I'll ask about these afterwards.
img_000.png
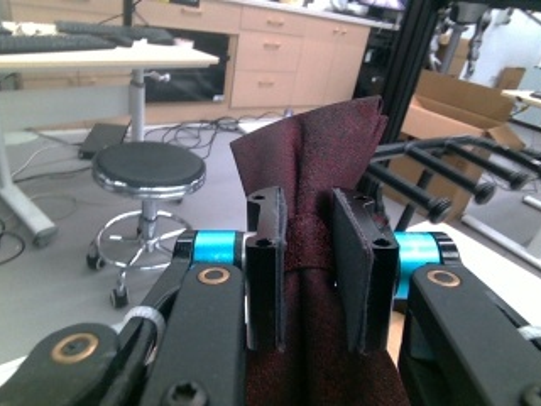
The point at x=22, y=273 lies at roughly 1.14 metres from the camera.
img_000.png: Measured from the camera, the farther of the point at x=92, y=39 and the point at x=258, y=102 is the point at x=258, y=102.
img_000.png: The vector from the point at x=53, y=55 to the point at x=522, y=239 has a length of 2.23 metres.
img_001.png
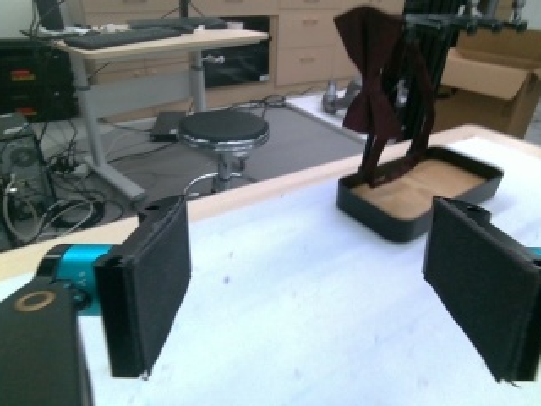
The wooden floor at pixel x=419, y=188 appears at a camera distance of 0.44 metres.
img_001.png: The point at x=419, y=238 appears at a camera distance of 0.37 metres.
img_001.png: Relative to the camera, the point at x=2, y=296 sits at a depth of 0.28 metres.
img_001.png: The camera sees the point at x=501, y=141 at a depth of 0.64 metres.
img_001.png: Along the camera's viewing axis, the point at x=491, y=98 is 1.79 metres out.
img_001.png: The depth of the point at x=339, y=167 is 0.52 metres.
